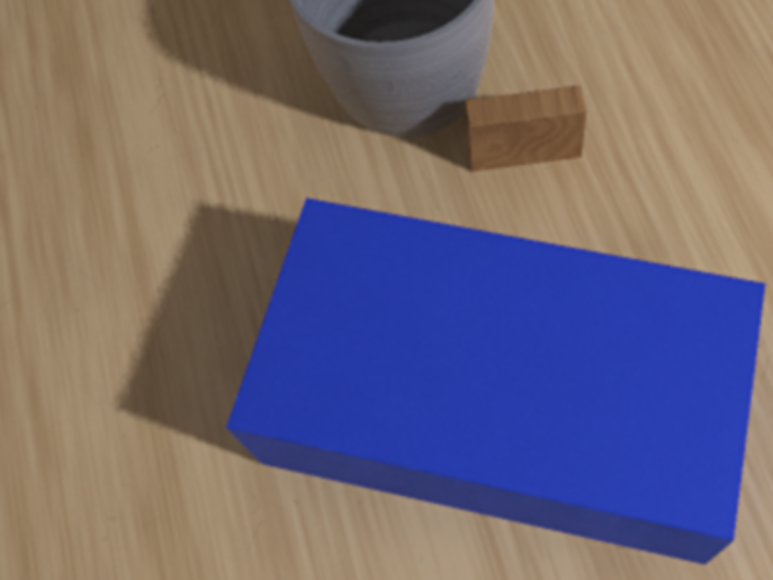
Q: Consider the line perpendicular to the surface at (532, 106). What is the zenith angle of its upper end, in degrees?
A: 1°.
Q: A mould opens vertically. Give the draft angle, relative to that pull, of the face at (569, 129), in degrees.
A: 0°.
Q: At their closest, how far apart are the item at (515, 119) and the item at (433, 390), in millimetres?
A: 70 millimetres.
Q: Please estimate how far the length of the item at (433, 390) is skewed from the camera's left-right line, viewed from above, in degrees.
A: 15°.
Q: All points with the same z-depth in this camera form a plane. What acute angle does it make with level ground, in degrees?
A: 26°.
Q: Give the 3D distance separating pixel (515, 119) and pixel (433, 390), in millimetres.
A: 165 millimetres.
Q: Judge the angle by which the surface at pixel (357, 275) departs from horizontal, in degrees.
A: 0°.
